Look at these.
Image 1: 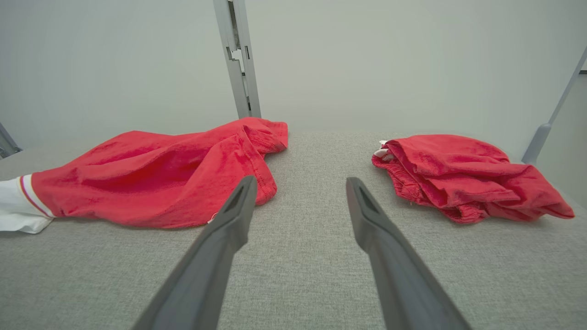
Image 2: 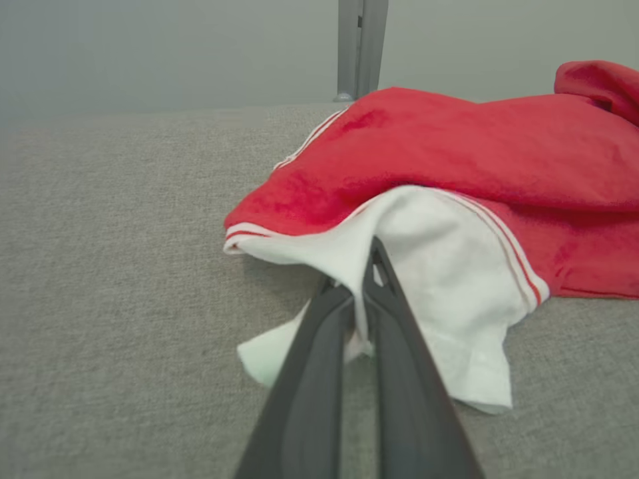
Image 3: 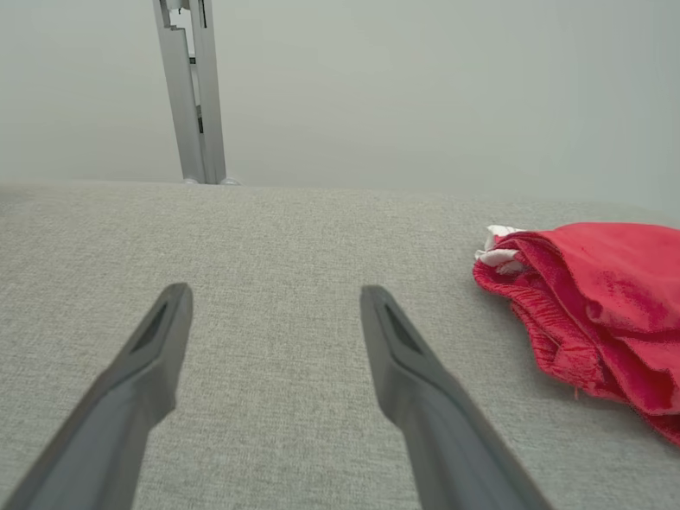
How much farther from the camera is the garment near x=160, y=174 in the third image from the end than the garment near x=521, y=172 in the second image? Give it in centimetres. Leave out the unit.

13.7

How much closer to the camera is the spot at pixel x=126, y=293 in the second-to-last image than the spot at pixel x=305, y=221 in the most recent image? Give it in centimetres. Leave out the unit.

18.8

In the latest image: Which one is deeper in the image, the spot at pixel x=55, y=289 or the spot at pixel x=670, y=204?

spot at pixel x=670, y=204

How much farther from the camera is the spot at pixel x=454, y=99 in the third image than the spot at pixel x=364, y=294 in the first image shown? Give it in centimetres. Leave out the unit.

48.0

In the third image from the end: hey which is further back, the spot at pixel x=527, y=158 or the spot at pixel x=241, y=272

spot at pixel x=527, y=158

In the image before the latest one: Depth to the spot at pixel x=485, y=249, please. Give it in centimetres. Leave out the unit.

12.9

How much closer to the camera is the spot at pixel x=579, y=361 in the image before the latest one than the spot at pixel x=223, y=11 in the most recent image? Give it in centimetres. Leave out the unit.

44.5

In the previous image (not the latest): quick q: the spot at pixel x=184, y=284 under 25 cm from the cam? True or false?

true

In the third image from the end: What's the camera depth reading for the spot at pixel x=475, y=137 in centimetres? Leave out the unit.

75.2

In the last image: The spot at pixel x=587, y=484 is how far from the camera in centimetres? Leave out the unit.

18.8

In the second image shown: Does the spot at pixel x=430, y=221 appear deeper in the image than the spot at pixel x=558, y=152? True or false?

false

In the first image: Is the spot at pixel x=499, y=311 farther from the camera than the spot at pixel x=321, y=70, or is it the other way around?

spot at pixel x=321, y=70

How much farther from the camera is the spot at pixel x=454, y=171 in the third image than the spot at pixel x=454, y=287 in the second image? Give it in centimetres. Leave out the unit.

59.8

